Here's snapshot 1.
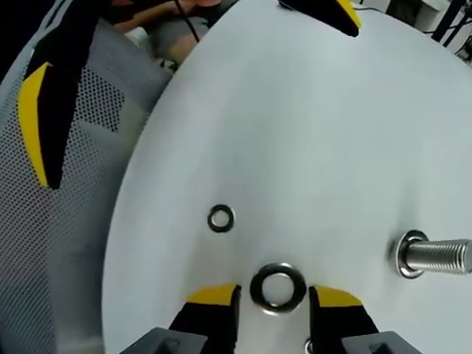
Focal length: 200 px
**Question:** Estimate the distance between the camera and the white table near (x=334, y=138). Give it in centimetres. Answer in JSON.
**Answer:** {"answer_cm": 14.0}

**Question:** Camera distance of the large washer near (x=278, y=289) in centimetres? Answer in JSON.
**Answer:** {"answer_cm": 11.5}

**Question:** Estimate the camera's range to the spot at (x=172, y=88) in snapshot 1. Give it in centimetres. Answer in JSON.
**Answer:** {"answer_cm": 18.6}

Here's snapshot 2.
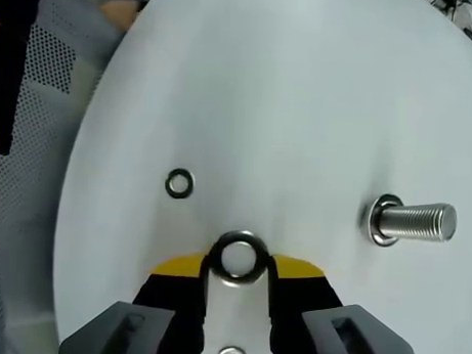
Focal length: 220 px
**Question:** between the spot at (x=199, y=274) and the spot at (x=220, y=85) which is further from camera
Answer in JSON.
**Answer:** {"answer": "spot at (x=220, y=85)"}

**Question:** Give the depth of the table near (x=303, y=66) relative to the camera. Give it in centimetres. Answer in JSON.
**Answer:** {"answer_cm": 14.8}

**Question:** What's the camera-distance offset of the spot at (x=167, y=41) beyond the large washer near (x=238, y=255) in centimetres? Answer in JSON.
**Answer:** {"answer_cm": 2.3}

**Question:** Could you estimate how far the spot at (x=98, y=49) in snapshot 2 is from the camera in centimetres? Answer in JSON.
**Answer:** {"answer_cm": 14.6}

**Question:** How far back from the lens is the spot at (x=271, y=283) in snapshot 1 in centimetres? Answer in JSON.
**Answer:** {"answer_cm": 11.7}

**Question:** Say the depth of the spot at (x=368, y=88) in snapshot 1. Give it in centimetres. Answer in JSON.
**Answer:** {"answer_cm": 15.0}

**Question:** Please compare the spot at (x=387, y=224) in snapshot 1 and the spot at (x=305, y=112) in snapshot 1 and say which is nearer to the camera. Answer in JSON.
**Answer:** {"answer": "spot at (x=387, y=224) in snapshot 1"}

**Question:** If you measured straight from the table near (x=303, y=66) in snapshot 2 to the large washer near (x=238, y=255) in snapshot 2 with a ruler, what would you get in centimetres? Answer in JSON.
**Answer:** {"answer_cm": 14.5}

